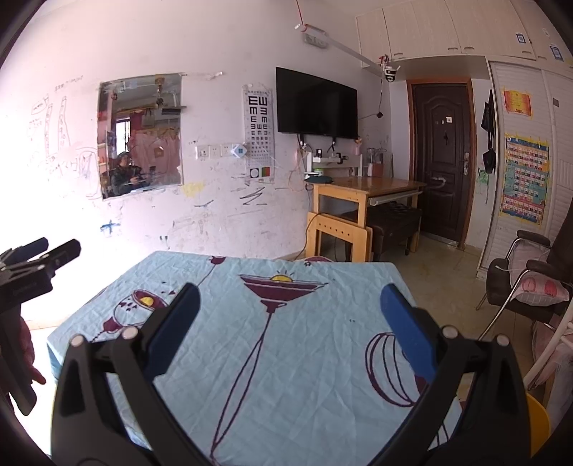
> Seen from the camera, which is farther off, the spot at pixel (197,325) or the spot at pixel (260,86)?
The spot at pixel (260,86), I'd say.
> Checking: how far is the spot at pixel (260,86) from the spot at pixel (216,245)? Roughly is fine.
They're about 1.2m apart.
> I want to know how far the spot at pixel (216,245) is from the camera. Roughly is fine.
Maybe 1.6m.
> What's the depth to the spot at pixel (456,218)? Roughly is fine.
About 2.1m from the camera.
